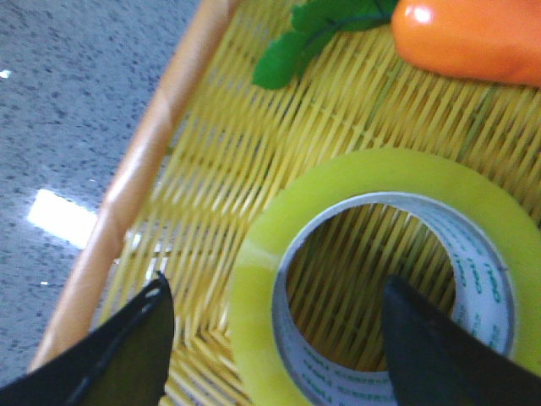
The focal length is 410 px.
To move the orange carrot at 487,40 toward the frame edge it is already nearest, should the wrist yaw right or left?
left
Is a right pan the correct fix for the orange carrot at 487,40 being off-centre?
yes
